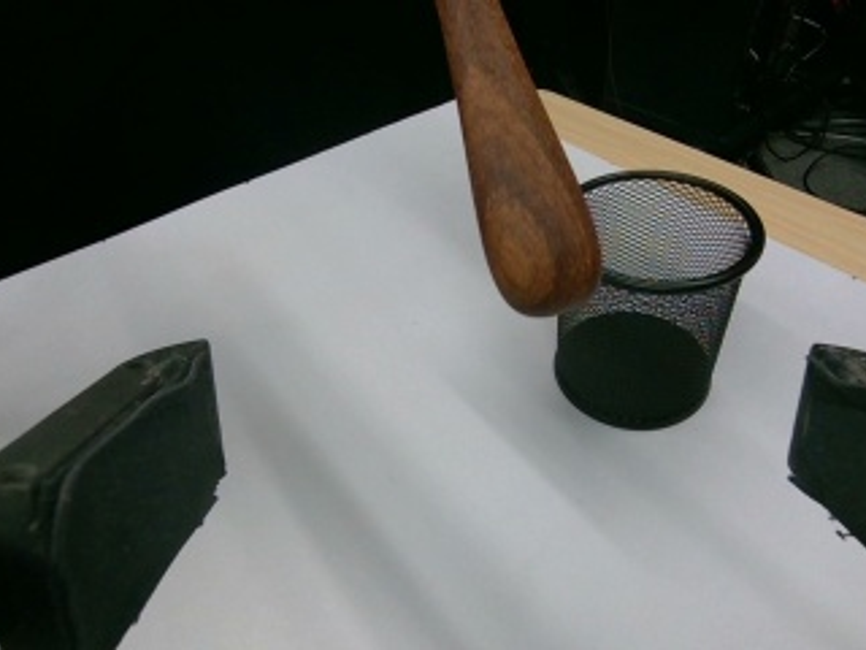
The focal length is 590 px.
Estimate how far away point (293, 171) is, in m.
0.526
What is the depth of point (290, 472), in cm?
29.9
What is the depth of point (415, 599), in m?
0.247
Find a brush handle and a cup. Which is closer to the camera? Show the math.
Brush handle: pixel (537, 231), depth ≈ 14.6 cm
Cup: pixel (680, 234), depth ≈ 29.7 cm
Compare the depths: 14.6 < 29.7
Closer to the camera: brush handle
